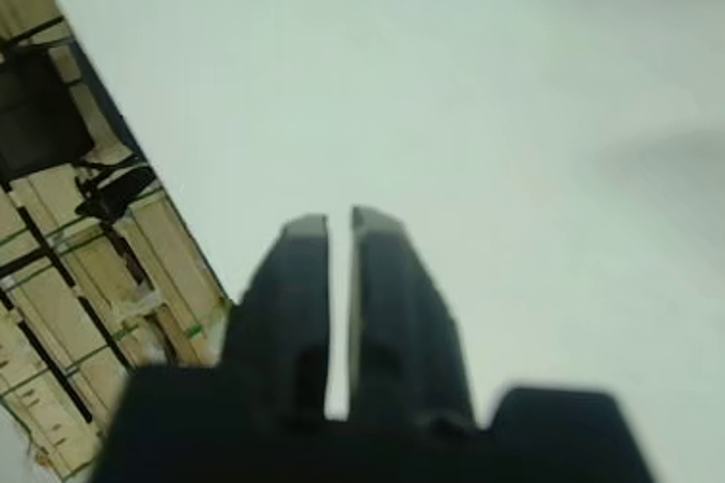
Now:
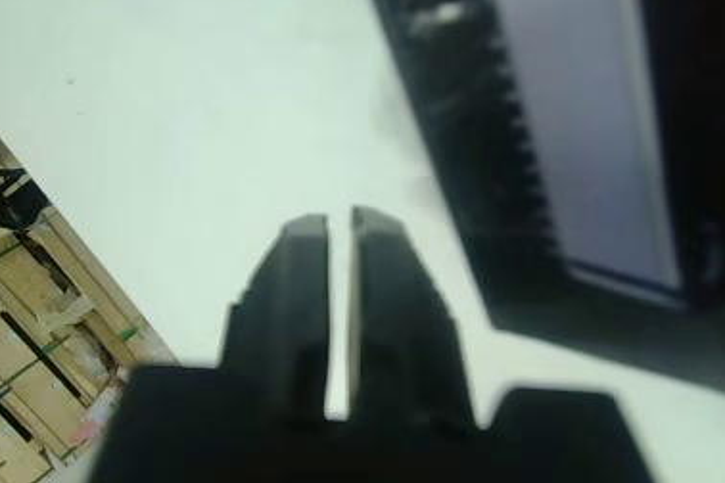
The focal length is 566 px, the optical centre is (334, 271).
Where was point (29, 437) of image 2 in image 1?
[90, 418]
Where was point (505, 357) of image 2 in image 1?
[697, 405]
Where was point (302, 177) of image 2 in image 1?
[496, 206]
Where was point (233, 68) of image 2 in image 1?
[448, 99]
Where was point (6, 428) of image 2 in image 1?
[70, 407]
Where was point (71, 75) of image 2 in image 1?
[246, 89]
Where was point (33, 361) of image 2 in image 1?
[102, 346]
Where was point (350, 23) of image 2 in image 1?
[613, 71]
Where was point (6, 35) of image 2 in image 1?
[181, 46]
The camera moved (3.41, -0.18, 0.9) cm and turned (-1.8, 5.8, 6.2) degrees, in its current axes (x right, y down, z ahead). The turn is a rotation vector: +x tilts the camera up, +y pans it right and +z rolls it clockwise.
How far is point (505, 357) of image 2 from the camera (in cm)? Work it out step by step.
In image 1: (697, 405)
Lens distortion: small
Without the rotation = (697, 405) rotated by (1.8, -5.8, -6.2) degrees = (630, 345)
Shift in x = 630 - 505 = 125 px
Pixels from centre = 630 - 334 = 296 px
Depth = (focal length · move right - pixels from centre · move ahead) / shift = (566 · 3.41 - 296 · 0.9) / 125 = (1930.06 - 266.4) / 125 = 1663.66 / 125 = 13.3 cm
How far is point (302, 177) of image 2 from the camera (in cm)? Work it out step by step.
In image 1: (496, 206)
Lens distortion: small
Without the rotation = (496, 206) rotated by (1.8, -5.8, -6.2) degrees = (428, 176)
Shift in x = 428 - 302 = 126 px
Pixels from centre = 428 - 334 = 94 px
Depth = (focal length · move right - pixels from centre · move ahead) / shift = (566 · 3.41 - 94 · 0.9) / 126 = (1930.06 - 84.6) / 126 = 1845.46 / 126 = 14.6 cm
